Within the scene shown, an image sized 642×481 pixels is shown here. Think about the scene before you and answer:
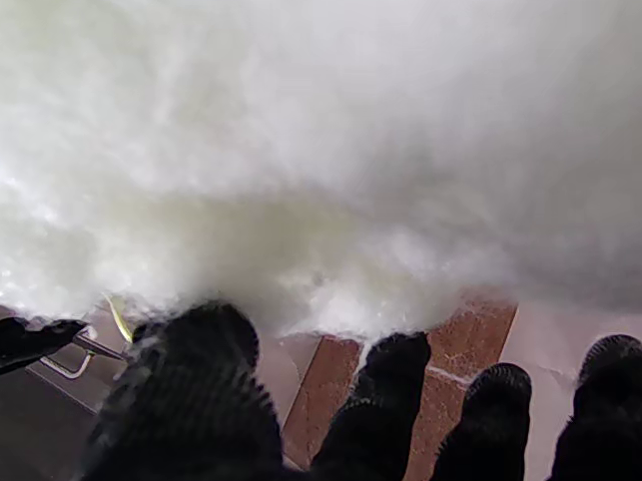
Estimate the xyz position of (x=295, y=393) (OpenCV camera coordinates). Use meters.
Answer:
(-0.021, 0.141, 0.510)

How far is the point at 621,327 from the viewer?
1.319ft

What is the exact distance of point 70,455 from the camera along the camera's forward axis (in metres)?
0.602

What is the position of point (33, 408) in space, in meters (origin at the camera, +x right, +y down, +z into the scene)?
(-0.297, 0.179, 0.641)

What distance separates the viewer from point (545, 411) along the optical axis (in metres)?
0.408

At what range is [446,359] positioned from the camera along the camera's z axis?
0.453m

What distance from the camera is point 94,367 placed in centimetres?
62.6

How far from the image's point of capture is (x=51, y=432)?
0.621 metres

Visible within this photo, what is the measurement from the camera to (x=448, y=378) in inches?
17.66

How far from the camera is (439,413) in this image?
17.50 inches

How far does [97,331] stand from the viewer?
0.640 meters
